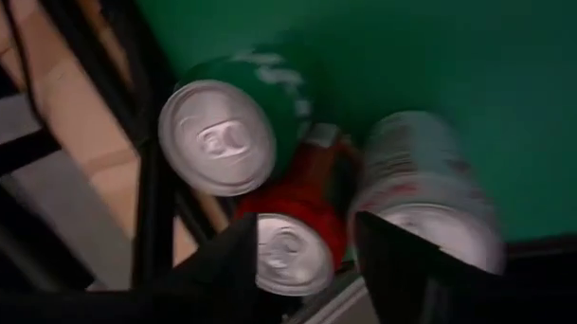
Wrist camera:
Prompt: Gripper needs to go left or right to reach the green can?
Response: Left, I think.

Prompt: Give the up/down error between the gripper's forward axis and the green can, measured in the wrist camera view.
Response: 3.6 cm up in the tool frame.

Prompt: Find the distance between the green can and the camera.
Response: It's about 12.3 cm away.

